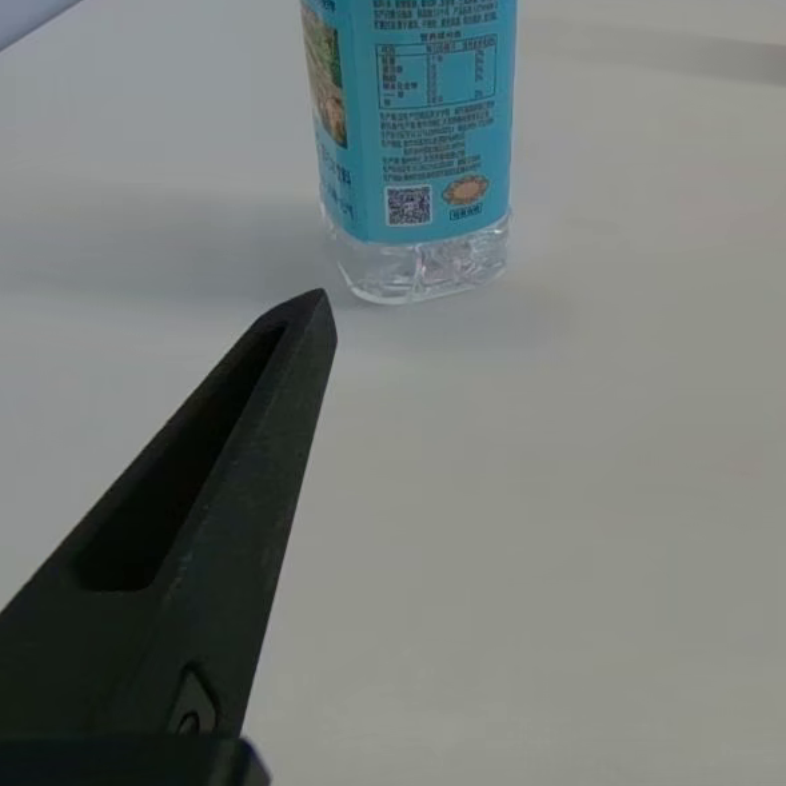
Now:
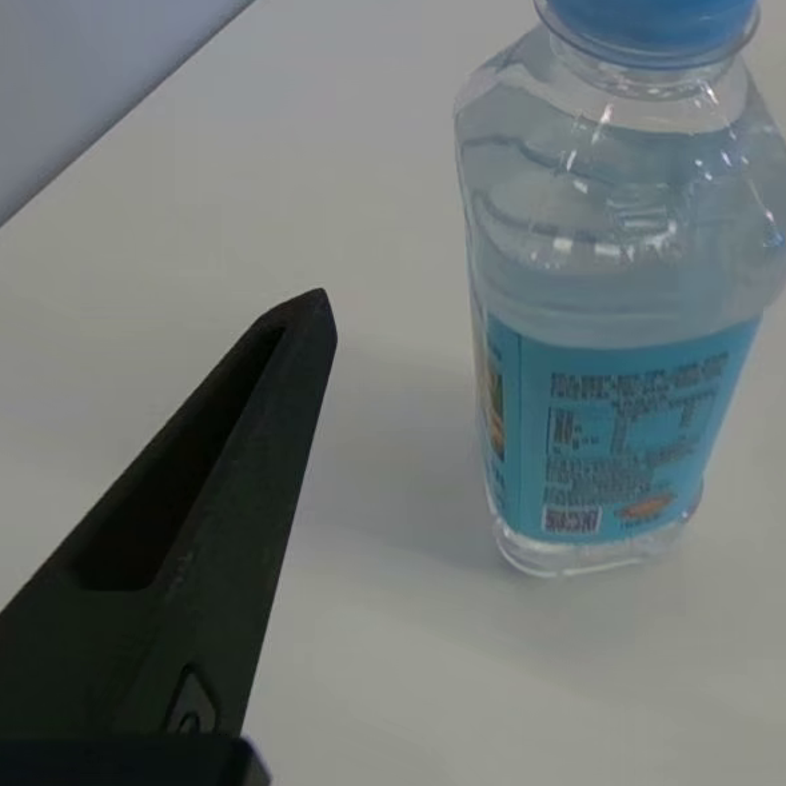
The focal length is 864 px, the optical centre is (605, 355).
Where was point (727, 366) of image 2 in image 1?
[499, 13]
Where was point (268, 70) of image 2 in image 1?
[86, 50]
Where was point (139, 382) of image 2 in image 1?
[1, 234]
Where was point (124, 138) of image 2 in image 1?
out of view
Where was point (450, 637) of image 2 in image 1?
hidden
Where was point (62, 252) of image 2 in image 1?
out of view
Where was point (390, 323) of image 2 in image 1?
[231, 182]
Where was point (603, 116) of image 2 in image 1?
out of view
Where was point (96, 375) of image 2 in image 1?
out of view
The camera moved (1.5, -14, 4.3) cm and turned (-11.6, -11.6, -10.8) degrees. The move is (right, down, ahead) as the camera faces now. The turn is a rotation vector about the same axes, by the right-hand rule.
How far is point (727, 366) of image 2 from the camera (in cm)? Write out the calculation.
Same point in image 1: (499, 13)
Lens distortion: small
Corrected for the turn = (499, 13) rotated by (11.6, 11.6, 10.8) degrees = (764, -210)
Parallax in y = -210 - 366 = -576 px
Pixels from centre = -210 - 355 = -565 px
Depth = (focal length * move down - pixels from centre * move ahead) / parallax = (864 * (-14) - (-565) * 4.3) / (-576) = (-12096 - (-2429.5)) / (-576) = -9666.5 / (-576) = 16.8 cm
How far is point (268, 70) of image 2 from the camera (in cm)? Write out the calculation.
Same point in image 1: (86, 50)
Lens distortion: small
Corrected for the turn = (86, 50) rotated by (11.6, 11.6, 10.8) degrees = (341, -205)
Parallax in y = -205 - 70 = -275 px
Pixels from centre = -205 - 355 = -560 px
Depth = (focal length * move down - pixels from centre * move ahead) / parallax = (864 * (-14) - (-560) * 4.3) / (-275) = (-12096 - (-2408)) / (-275) = -9688 / (-275) = 35.2 cm
